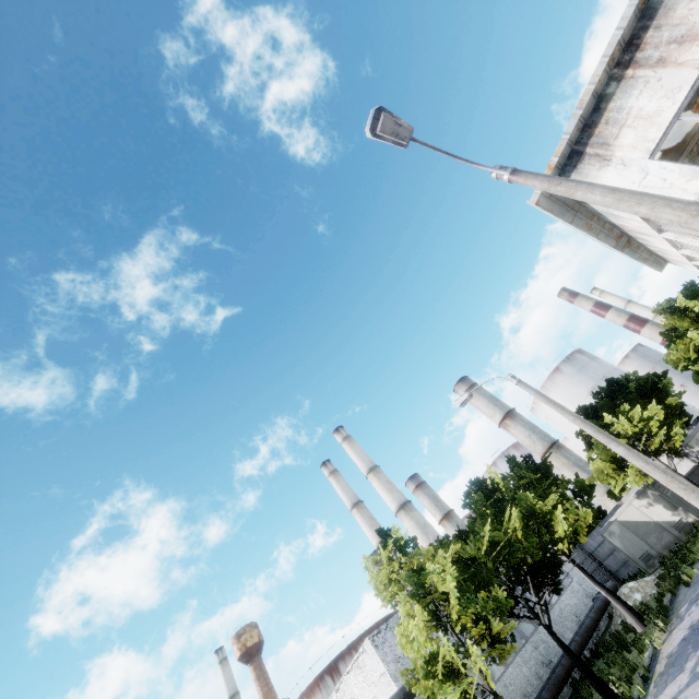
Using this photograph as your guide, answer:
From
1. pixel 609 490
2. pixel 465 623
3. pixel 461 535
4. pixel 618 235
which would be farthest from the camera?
pixel 609 490

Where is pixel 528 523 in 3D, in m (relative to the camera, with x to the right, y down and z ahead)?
(8.81, 8.60, 17.25)

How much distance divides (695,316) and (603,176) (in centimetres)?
2299

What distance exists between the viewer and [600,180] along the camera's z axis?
9.22m

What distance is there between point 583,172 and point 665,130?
5.56ft

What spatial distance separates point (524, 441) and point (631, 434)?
60.4m

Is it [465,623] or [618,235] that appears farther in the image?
[618,235]

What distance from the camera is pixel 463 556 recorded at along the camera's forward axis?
1623 centimetres

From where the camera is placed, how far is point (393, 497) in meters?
43.6

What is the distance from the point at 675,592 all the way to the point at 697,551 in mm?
3467

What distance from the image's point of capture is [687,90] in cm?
791

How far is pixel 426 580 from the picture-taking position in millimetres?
15117

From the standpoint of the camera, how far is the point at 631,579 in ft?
87.6

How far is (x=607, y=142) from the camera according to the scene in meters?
9.06

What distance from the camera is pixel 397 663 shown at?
18.2 meters

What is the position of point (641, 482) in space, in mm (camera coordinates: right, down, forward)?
(19044, 8650, 22781)

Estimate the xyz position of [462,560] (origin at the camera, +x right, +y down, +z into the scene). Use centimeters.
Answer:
(564, 1054, 1744)

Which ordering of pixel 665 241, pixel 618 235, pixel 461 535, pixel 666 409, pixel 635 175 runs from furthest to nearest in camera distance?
pixel 666 409, pixel 461 535, pixel 618 235, pixel 665 241, pixel 635 175

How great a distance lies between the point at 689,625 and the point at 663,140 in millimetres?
17681

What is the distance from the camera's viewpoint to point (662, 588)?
18.9 m

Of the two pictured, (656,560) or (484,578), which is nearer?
(484,578)

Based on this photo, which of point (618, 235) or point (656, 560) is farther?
point (656, 560)

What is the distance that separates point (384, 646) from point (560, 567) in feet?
33.6
